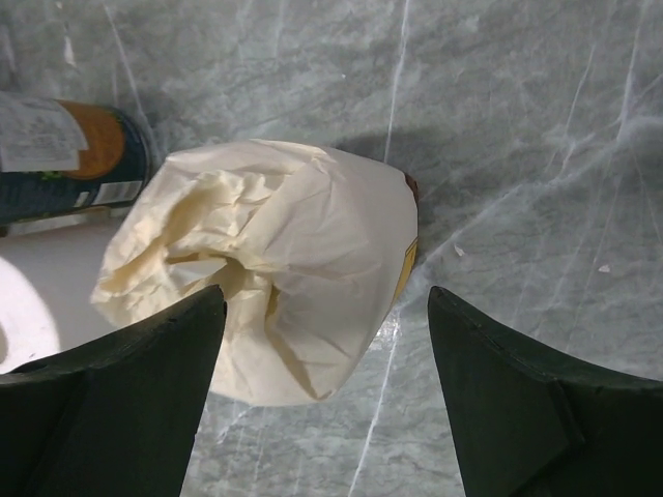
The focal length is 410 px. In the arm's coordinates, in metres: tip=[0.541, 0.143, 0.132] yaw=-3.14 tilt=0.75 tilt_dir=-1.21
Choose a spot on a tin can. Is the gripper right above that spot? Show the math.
Tin can: pixel (73, 157)
Spot straight below the gripper: (324, 296)
Offset right in the image ≈ -0.170 m
Offset up in the image ≈ 0.053 m
Image right, in the arm's axes = (cos(yaw), sin(yaw)) = (cos(-3.14), sin(-3.14)) = (-1.000, -0.002)
Image up, in the arm's axes = (-sin(yaw), cos(yaw)) = (0.002, -1.000)
Move = offset right * image right + offset up * image up = -0.170 * (-1.000, -0.002) + 0.053 * (0.002, -1.000) = (0.170, -0.053) m
New position = tip + move = (0.541, 0.143) + (0.170, -0.053) = (0.711, 0.090) m
Length of the move = sqrt(0.170^2 + (-0.053)^2) = 0.178 m
Lined up (within 0.02 m)? 0.178 >= 0.02, so no
